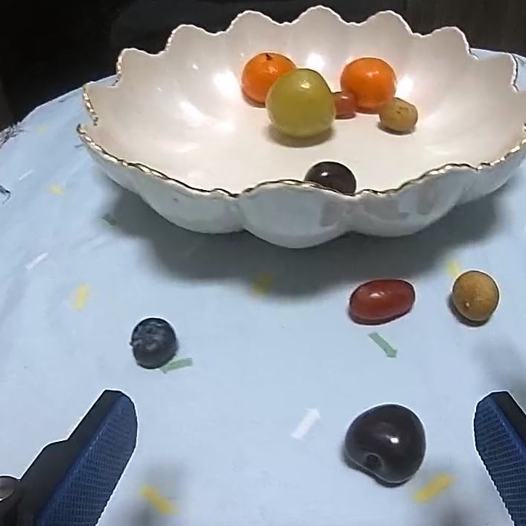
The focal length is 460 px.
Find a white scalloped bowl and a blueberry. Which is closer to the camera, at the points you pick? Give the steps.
White scalloped bowl: at (191, 121), depth ≈ 32.2 cm
Blueberry: at (153, 341), depth ≈ 18.6 cm
Depths: 18.6 < 32.2
Answer: blueberry
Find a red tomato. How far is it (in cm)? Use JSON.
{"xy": [382, 300], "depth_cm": 19.9}
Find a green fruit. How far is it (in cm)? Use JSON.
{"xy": [300, 104], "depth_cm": 27.9}
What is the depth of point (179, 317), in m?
0.209
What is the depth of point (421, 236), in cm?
24.2
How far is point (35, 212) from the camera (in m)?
0.269
